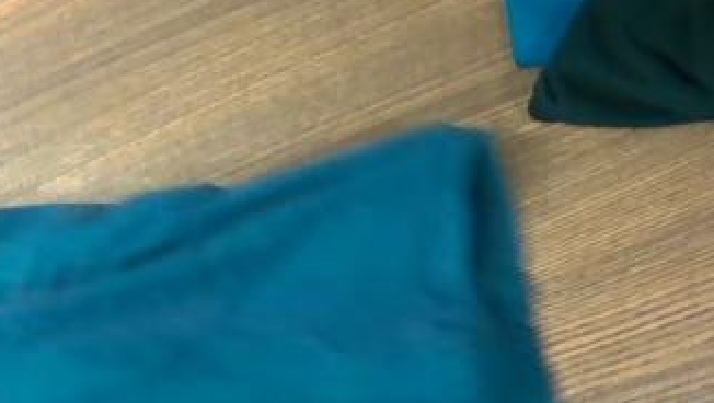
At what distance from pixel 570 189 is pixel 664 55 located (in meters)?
0.071

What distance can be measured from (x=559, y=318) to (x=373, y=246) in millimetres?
89

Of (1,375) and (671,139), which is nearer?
(671,139)

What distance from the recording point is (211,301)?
351 millimetres

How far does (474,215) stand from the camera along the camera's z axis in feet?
1.113

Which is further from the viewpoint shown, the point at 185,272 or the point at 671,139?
the point at 185,272

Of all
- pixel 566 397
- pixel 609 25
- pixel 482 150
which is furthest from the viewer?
pixel 482 150

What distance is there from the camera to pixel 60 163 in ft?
1.387

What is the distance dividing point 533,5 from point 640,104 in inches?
3.05

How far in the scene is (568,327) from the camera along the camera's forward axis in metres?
0.312

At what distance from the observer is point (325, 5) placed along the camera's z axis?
1.336 feet

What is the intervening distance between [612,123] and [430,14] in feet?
0.378

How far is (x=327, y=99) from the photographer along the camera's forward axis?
385 mm

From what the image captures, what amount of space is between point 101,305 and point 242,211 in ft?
0.291

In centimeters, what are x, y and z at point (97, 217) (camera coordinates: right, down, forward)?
(-14.3, 0.9, 38.7)

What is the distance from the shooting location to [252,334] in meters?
0.340

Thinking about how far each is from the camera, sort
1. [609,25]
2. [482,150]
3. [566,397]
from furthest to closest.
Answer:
[482,150] > [609,25] > [566,397]

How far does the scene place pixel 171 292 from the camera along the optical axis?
35.7cm

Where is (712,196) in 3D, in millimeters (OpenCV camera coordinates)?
(154, -3, 313)

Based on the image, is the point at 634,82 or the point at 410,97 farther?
the point at 410,97

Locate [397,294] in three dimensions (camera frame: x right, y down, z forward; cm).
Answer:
(1.8, 4.2, 32.8)

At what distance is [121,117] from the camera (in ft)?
1.382

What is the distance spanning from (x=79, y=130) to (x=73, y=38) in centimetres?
7.1
